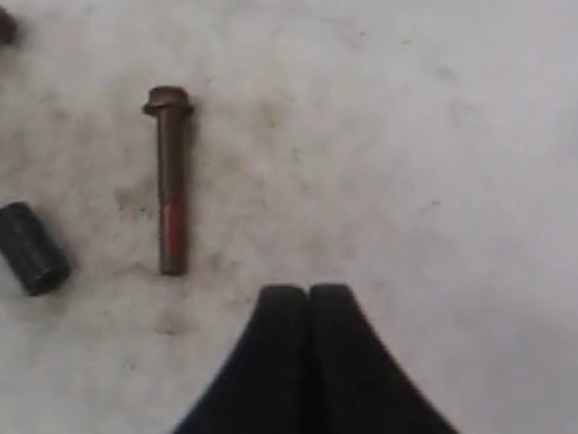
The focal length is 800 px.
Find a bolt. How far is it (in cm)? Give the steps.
Position in the image: (167, 103)
Edge pixels: (167, 87), (167, 274)
Size in pixels = 274 - 87 = 187 px
Actual size ≈ 7.4 cm
Distance from the camera = focal length · actual size / size in pixels = 800 · 7.4 / 187 = 31.7 cm
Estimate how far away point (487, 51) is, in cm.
31.8
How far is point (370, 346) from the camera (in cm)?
9.6
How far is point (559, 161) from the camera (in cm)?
29.8
